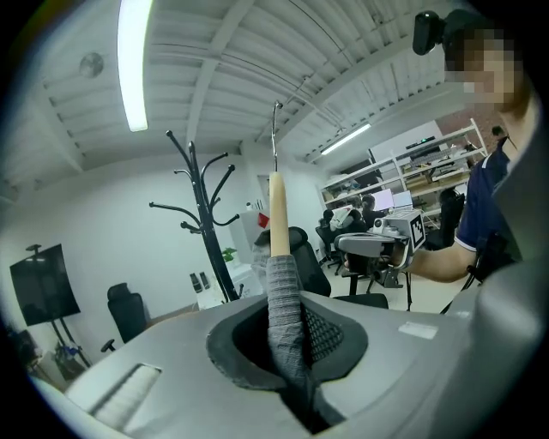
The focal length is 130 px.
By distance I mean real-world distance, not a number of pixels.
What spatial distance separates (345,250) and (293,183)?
2.551 m

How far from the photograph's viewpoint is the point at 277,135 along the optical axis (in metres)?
2.134

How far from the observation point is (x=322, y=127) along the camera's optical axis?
2.223 meters

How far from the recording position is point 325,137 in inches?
104.50

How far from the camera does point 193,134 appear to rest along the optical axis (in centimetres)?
130.9

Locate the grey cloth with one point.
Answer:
[284, 300]

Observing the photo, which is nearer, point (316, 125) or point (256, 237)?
point (256, 237)

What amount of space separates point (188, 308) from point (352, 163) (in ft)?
16.330

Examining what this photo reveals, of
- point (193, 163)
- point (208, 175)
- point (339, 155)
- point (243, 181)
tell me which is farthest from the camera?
point (339, 155)

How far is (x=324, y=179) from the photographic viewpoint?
3737mm

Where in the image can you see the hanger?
(279, 214)

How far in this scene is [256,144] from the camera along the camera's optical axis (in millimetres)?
2199

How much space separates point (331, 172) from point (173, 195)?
415.5cm

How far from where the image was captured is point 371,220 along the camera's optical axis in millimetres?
1532

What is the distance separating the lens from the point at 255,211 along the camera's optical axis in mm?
1503

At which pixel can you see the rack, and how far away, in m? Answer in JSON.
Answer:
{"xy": [202, 223], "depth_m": 0.427}

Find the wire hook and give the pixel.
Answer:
[274, 137]

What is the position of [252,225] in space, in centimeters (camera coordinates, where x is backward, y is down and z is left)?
(-144.7, 4.5, 27.3)

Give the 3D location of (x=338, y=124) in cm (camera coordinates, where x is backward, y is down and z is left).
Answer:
(-207.5, -191.6, -122.1)

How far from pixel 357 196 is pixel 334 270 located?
1738 millimetres

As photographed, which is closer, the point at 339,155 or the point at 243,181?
the point at 243,181
